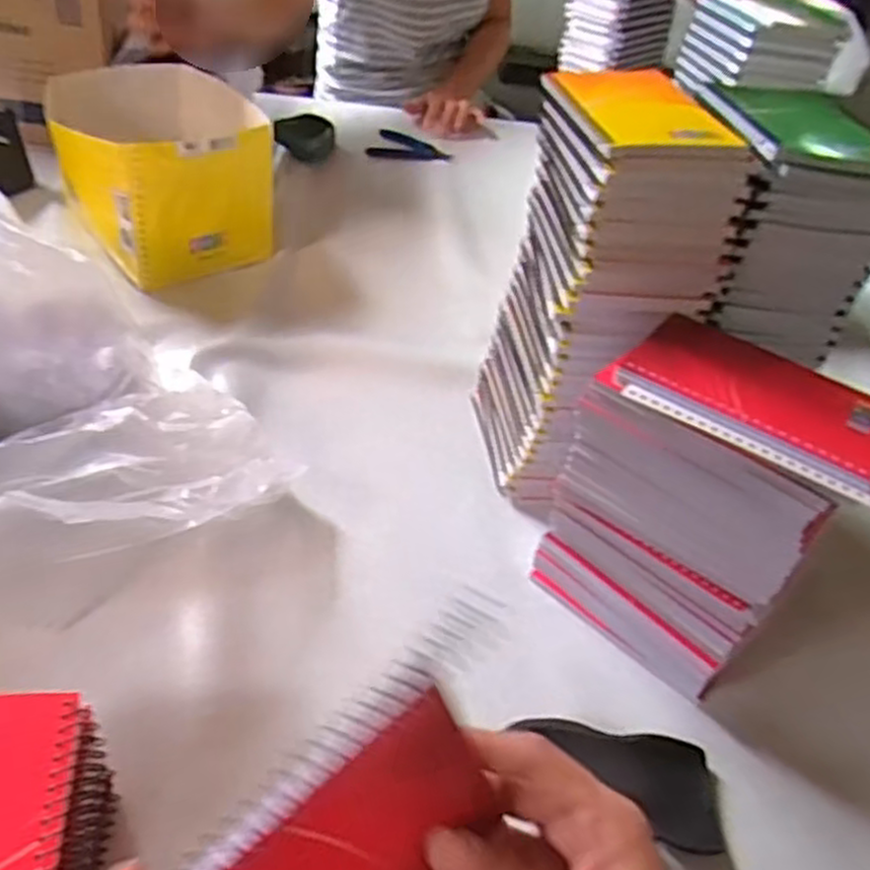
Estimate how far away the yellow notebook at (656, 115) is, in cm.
46.0
